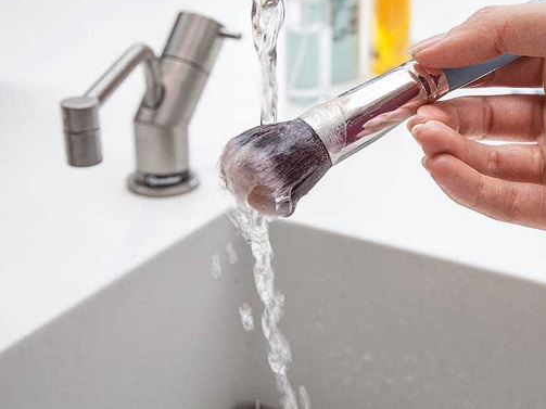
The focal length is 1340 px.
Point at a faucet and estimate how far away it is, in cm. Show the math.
Pixel: (154, 107)
Edges: (87, 166), (208, 18)
Apparent span = sqrt((208 - 87)**2 + (166 - 18)**2) = 191 px
True span ~ 14.5 cm
Depth = focal length * true span / apparent span = 1340 * 14.5 / 191 = 101.7 cm
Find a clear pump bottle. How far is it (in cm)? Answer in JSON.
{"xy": [307, 30], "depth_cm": 121.0}
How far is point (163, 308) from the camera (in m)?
0.96
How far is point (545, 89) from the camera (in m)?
1.01
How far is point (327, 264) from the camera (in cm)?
101.0
